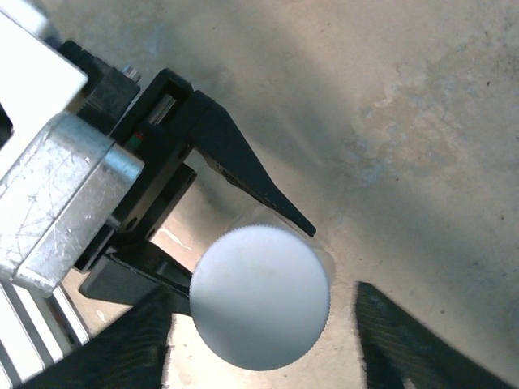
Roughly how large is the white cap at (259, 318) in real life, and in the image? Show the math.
Real size ≈ 4.1 cm
Opposite edges: (259, 225), (259, 369)
Size in pixels = 369 − 225 = 144 px
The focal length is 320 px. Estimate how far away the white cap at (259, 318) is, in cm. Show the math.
Depth = focal length × real size / size in pixels = 320 × 4.1 / 144 = 9.1 cm
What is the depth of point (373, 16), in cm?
27.3
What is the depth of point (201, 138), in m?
0.140
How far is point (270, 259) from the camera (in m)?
0.091
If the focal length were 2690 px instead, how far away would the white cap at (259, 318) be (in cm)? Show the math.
Depth = focal length × real size / size in pixels = 2690 × 4.1 / 144 = 76.6 cm
